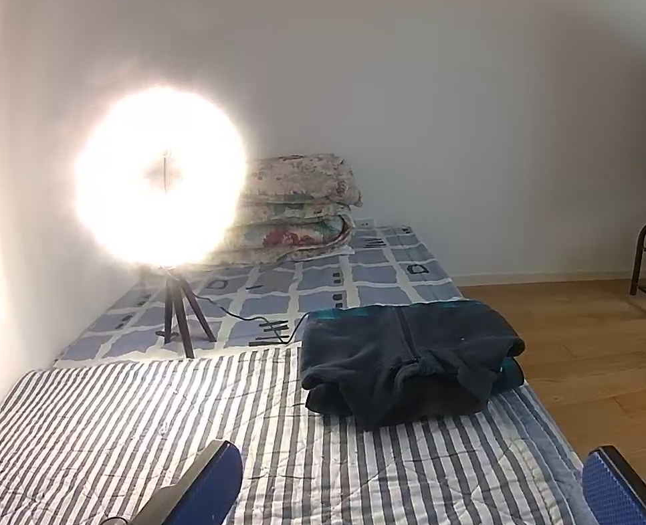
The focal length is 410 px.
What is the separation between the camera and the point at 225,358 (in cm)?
74.3

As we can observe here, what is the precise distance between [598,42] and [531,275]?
124.4cm

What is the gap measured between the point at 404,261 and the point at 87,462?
104.6 centimetres

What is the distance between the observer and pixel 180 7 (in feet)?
5.106

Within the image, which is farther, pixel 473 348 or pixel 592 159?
pixel 592 159

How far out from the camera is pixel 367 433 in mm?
503

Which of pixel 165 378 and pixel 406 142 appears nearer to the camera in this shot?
pixel 165 378

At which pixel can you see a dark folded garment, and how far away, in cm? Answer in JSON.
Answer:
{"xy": [410, 360], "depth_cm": 54.6}

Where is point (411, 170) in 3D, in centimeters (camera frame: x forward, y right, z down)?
(172.8, 36.5, -39.9)

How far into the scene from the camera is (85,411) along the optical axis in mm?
619

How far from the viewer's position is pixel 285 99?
1.670 meters

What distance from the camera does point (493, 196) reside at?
1740mm

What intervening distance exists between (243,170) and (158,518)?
1.272m

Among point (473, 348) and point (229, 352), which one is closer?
point (473, 348)

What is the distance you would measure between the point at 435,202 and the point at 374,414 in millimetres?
1406

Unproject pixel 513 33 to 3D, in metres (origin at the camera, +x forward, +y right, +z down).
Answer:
(1.523, 0.776, -1.061)

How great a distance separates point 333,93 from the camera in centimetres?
165.7

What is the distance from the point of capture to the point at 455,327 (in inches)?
24.31
